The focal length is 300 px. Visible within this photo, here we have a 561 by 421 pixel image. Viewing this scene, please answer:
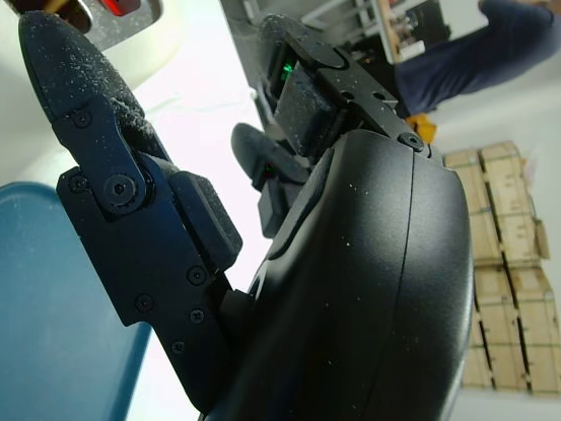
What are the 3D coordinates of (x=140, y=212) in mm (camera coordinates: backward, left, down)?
(-66, 31, 0)

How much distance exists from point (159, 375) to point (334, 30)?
3316 millimetres

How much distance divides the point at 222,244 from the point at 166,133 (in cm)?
32.4

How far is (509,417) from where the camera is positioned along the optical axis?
9.389 feet

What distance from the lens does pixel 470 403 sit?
2.989 m

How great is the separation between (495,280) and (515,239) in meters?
0.382

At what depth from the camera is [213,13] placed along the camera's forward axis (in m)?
0.486

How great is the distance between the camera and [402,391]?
5.5 centimetres

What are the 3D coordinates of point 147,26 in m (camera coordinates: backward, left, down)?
(-0.149, 0.069, -0.095)

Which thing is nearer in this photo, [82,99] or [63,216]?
[82,99]

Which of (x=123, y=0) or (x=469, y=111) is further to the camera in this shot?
(x=469, y=111)

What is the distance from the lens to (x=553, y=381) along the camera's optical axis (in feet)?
8.864

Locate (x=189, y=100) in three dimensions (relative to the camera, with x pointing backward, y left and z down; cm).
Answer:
(-39.6, 12.3, -14.8)

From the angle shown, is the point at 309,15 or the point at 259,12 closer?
the point at 259,12

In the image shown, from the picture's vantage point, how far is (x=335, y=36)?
2947 millimetres

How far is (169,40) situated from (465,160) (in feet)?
10.410

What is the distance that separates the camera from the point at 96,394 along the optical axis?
0.779 ft

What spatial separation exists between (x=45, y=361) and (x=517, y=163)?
10.557ft

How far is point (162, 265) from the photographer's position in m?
0.067

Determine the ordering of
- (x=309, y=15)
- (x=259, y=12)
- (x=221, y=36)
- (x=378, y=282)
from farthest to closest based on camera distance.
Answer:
(x=309, y=15) > (x=259, y=12) > (x=221, y=36) > (x=378, y=282)

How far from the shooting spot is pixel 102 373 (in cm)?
24.5

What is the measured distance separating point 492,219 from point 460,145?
737mm

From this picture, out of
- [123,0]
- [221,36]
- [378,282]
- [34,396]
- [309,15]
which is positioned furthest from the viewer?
[309,15]
